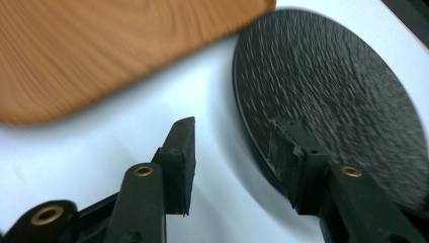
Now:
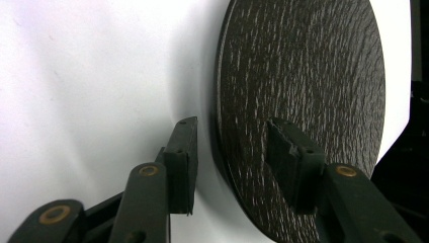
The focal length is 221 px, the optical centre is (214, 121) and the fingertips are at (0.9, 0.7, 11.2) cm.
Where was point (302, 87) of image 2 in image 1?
[313, 102]
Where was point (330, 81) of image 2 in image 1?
[336, 87]
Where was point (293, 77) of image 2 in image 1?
[302, 98]
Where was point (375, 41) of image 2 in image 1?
[357, 41]
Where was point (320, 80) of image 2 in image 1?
[326, 90]
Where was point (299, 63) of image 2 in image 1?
[302, 86]
